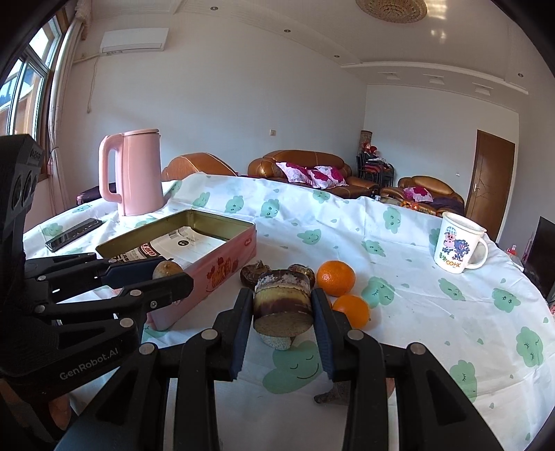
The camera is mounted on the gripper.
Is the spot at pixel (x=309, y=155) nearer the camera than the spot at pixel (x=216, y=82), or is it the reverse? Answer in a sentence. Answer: That would be the spot at pixel (x=216, y=82).
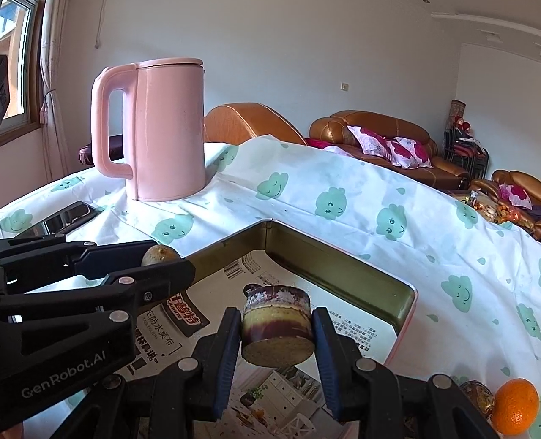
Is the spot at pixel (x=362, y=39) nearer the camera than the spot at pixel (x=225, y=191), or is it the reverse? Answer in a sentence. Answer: That would be the spot at pixel (x=225, y=191).
